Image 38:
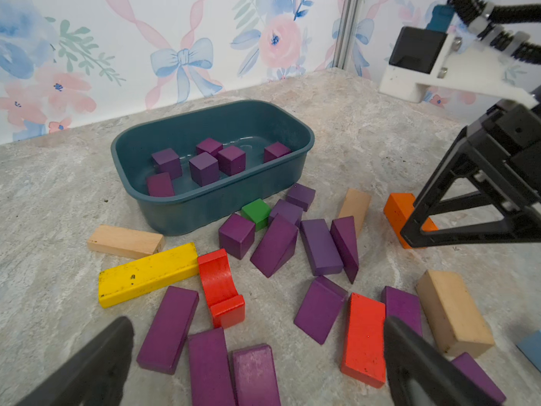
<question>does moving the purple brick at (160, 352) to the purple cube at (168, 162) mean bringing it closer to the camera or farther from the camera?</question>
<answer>farther</answer>
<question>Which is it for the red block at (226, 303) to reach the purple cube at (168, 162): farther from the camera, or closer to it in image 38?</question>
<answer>farther</answer>
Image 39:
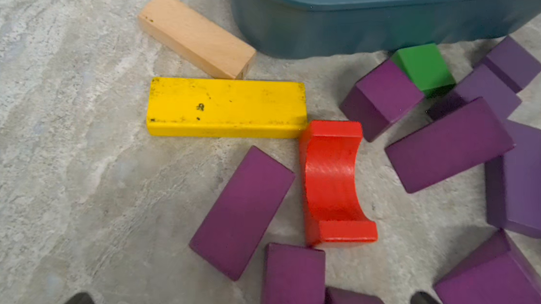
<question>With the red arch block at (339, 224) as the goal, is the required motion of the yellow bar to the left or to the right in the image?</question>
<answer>right</answer>
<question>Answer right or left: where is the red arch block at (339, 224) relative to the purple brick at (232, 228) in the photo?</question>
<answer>right</answer>
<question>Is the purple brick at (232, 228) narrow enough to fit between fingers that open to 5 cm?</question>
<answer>yes</answer>
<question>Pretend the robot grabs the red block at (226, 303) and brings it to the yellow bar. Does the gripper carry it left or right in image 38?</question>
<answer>left</answer>
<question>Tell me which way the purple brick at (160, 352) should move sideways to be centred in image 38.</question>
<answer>right</answer>
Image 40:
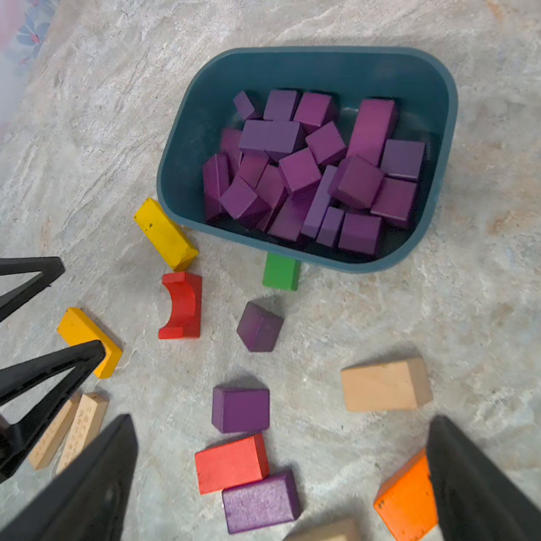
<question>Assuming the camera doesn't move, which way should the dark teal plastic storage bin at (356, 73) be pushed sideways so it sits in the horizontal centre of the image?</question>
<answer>left</answer>
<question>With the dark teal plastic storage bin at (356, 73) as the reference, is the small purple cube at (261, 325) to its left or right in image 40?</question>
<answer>left</answer>
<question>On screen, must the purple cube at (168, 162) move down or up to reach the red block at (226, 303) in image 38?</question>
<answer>down</answer>
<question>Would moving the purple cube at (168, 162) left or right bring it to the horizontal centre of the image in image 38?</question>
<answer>right</answer>
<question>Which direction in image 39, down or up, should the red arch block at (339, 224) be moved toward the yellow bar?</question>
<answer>up</answer>
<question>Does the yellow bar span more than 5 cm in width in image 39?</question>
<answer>no</answer>
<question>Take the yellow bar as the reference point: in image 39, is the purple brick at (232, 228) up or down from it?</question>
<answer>down</answer>
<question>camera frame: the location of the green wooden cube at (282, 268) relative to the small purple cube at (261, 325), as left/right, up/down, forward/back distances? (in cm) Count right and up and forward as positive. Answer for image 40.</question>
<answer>[+1.8, +4.5, +1.5]</answer>
